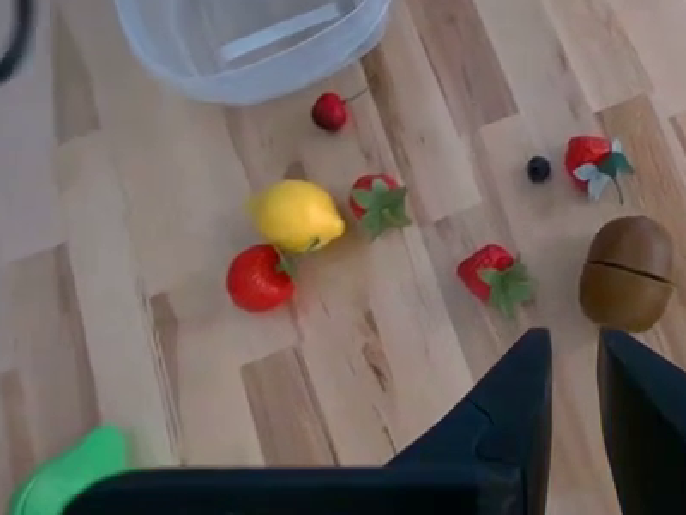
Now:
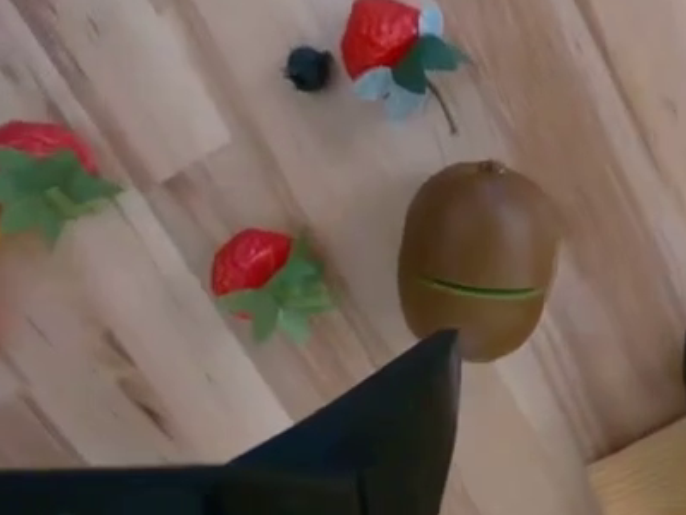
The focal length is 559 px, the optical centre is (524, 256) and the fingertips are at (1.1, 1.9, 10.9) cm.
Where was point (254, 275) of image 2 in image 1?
[497, 265]
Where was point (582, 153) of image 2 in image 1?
[685, 232]
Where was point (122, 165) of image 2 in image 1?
[412, 211]
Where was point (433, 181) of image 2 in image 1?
[607, 225]
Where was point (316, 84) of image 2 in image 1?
[541, 177]
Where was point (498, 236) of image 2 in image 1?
[651, 246]
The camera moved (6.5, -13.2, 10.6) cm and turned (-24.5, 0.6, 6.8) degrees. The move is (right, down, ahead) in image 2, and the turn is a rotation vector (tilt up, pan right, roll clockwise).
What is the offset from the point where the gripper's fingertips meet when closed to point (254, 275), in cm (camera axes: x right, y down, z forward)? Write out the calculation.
In image 1: (497, 265)
Lens distortion: small
Without the rotation = (497, 265) rotated by (24.5, -0.6, -6.8) degrees = (474, 17)
Parallax in y = 17 - 275 = -258 px
Pixels from centre = 17 - 256 = -239 px
Depth = (focal length · move down - pixels from centre · move ahead) / parallax = (559 · (-13.2) - (-239) · 10.6) / (-258) = (-7378.8 - (-2533.4)) / (-258) = -4845.4 / (-258) = 18.8 cm
Right of the camera = (x - centre x) · depth / focal length = (254 - 524) · 18.8 / 559 = -9.1 cm
Down from the camera = (y - centre y) · depth / focal length = (275 - 256) · 18.8 / 559 = 0.6 cm
From the fingertips = (right, down, depth) - fingertips = (-9.1, 0.6, 18.8) - (1.1, 1.9, 10.9) = (-10.2, -1.3, 7.9) cm
Between the fingers? no
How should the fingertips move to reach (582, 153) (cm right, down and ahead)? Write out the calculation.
In image 1: (685, 232)
Lens distortion: small
Without the rotation = (685, 232) rotated by (24.5, -0.6, -6.8) degrees = (679, -50)
Parallax in y = -50 - 153 = -203 px
Pixels from centre = -50 - 256 = -306 px
Depth = (focal length · move down - pixels from centre · move ahead) / parallax = (559 · (-13.2) - (-306) · 10.6) / (-203) = (-7378.8 - (-3243.6)) / (-203) = -4135.2 / (-203) = 20.4 cm
Right of the camera = (x - centre x) · depth / focal length = (582 - 524) · 20.4 / 559 = 2.1 cm
Down from the camera = (y - centre y) · depth / focal length = (153 - 256) · 20.4 / 559 = -3.8 cm
From the fingertips = (right, down, depth) - fingertips = (2.1, -3.8, 20.4) - (1.1, 1.9, 10.9) = (1.0, -5.7, 9.5) cm
Between the fingers? no
